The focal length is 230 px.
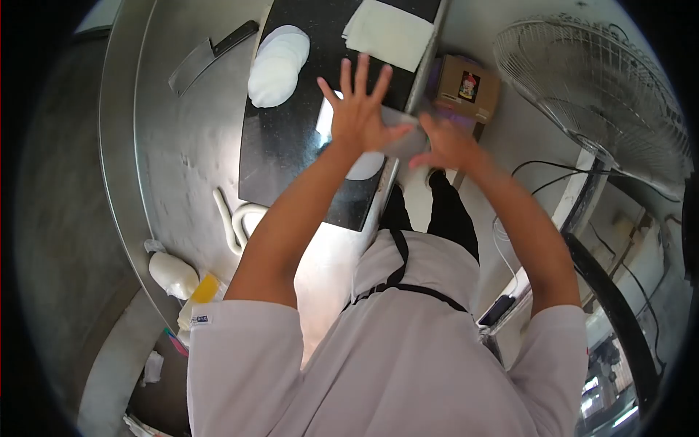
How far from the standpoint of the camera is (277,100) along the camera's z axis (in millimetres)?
359

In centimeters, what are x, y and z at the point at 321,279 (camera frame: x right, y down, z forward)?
(-10.4, 14.4, 61.8)

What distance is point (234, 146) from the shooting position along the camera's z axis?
0.418 metres

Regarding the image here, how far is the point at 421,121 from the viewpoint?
0.352 metres

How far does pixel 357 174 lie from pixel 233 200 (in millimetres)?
318

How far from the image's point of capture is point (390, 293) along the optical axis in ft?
1.226

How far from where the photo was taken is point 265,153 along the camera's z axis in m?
0.426

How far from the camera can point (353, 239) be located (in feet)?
1.798

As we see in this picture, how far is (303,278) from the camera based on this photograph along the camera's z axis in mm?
628

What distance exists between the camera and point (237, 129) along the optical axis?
0.396 m

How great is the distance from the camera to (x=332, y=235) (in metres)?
0.554

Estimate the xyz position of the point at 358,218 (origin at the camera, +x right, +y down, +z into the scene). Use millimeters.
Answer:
(0, -22, 492)

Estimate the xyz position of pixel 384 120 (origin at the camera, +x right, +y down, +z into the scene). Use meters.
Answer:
(0.047, -0.192, 0.364)
